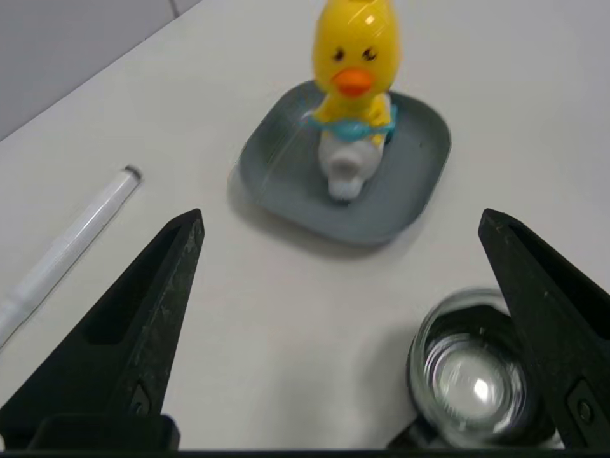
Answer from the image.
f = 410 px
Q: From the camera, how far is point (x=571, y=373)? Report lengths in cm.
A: 8
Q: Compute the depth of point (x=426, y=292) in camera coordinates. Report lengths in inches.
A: 10
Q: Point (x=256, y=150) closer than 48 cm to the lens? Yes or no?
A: yes
